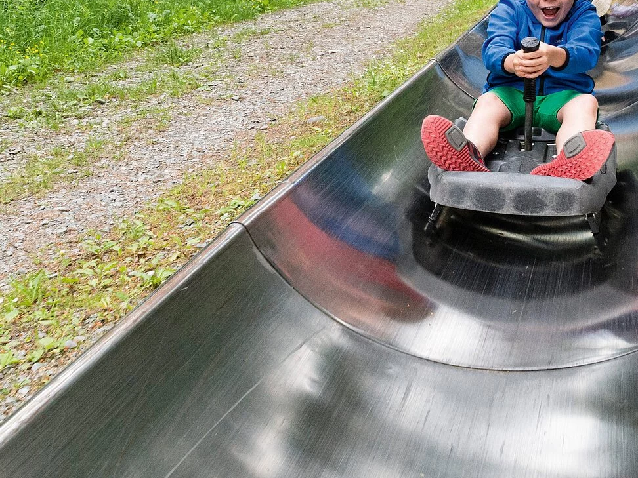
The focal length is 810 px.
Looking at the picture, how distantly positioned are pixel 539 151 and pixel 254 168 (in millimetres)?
1418

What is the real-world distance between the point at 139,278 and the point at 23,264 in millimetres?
569

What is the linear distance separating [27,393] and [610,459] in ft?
5.11

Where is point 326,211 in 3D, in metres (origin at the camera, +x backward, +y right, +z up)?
(-2.68, 0.02, 0.09)

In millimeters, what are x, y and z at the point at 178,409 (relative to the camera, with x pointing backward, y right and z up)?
(-1776, -309, -365)

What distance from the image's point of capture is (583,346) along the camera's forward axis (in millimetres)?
2463

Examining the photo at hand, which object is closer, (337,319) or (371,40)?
(337,319)

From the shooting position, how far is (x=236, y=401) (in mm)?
1943

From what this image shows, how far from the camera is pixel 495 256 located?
301 centimetres

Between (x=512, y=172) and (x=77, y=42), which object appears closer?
(x=512, y=172)

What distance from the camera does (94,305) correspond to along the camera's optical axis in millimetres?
2874

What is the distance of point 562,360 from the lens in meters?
2.43

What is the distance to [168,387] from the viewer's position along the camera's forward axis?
177cm

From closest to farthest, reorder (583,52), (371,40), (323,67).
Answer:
(583,52) → (323,67) → (371,40)

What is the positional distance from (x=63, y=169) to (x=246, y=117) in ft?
4.76

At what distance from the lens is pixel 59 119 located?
5323 millimetres

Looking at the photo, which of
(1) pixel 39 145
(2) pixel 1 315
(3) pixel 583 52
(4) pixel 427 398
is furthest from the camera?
(1) pixel 39 145

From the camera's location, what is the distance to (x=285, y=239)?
2.39 m

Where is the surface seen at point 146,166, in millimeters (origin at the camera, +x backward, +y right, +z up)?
(-4448, -971, 403)

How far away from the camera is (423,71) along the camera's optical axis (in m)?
4.13

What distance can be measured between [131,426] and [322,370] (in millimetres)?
684

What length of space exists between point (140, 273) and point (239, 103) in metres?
2.87

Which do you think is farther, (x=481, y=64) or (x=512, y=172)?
(x=481, y=64)
